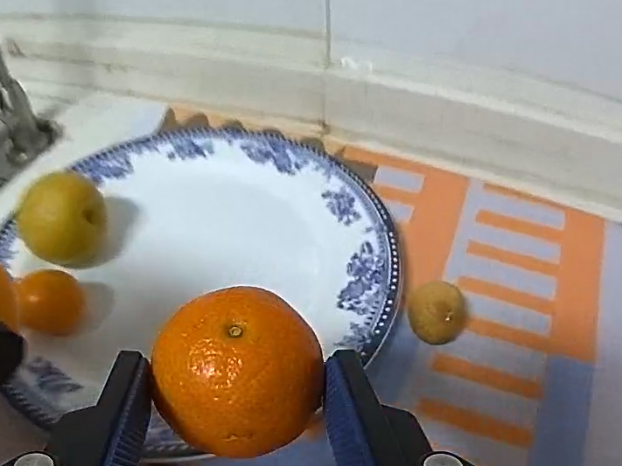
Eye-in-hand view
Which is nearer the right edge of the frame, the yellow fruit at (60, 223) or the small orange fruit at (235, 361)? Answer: The small orange fruit
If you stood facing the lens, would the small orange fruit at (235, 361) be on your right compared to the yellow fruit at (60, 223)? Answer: No
